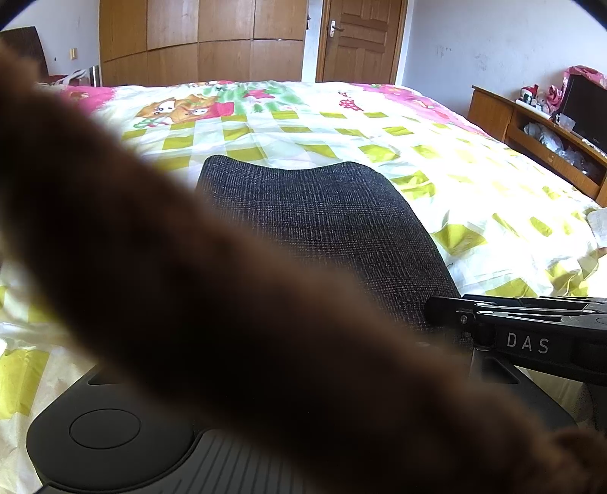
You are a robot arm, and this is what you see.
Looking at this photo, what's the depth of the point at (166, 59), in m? 1.591
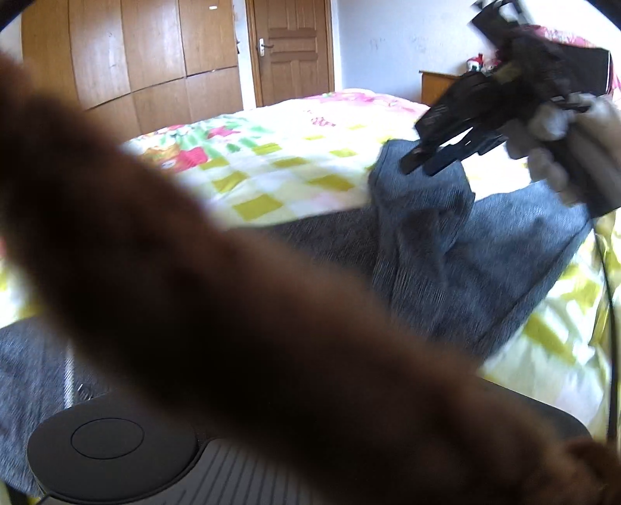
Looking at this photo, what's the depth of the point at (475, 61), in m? 1.310
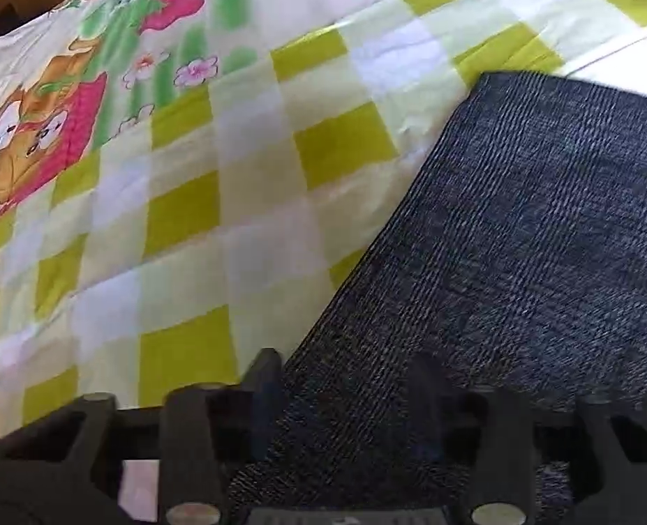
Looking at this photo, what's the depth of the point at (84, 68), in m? 0.579
